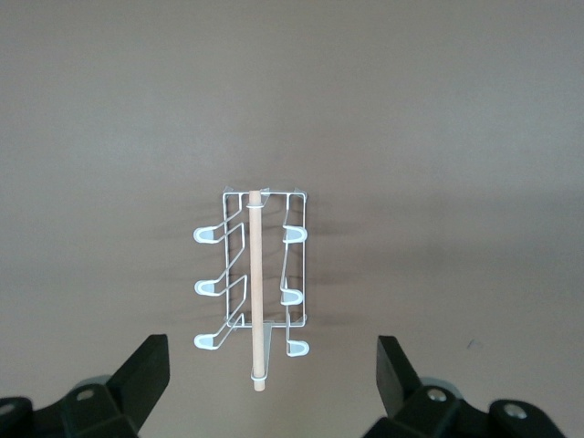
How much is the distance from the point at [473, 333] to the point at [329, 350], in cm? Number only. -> 25.7
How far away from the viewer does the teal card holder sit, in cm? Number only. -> can't see any teal card holder
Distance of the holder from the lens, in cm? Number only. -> 42.4
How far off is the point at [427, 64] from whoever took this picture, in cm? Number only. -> 55.6
